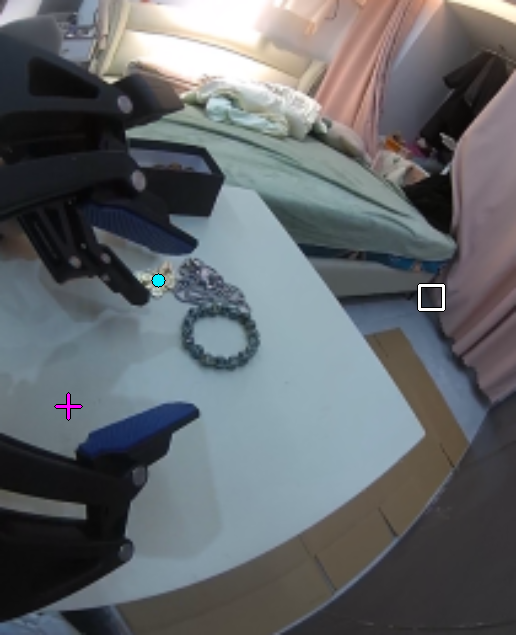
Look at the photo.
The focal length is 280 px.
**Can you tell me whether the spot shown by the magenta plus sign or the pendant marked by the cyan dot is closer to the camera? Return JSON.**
{"estimate": "spot shown by the magenta plus sign"}

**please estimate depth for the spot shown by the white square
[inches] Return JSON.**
{"estimate_in": 56.5}

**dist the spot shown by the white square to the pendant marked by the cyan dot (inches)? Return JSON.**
{"estimate_in": 64.6}

